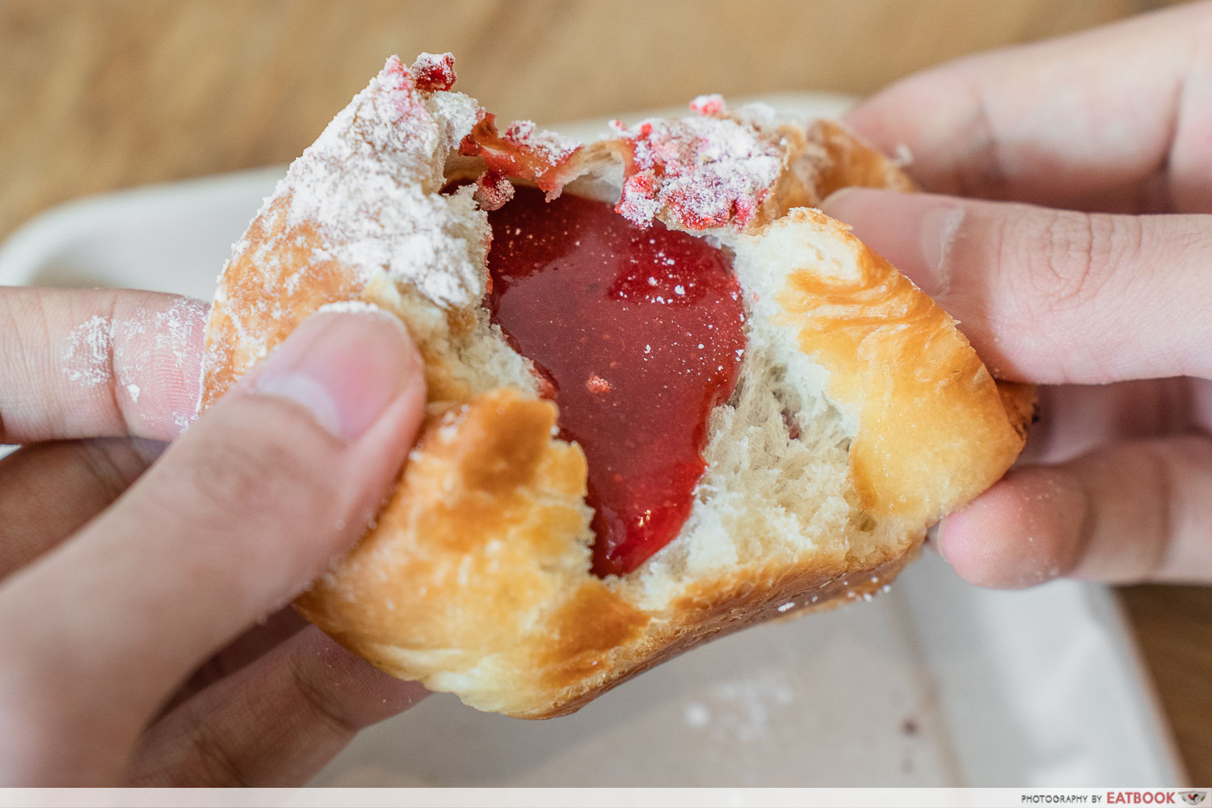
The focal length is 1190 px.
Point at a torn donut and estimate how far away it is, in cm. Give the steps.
Position in the image: (616, 382)
Edge pixels: (222, 279), (991, 478)
Apparent size = sqrt((991 - 222)^2 + (478 - 279)^2) = 794 px
Physical size: about 9.3 cm
Distance = focal length * physical size / apparent size = 1190 * 9.3 / 794 = 13.9 cm
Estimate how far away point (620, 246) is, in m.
0.146
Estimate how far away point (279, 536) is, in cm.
11.8
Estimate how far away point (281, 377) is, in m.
0.123
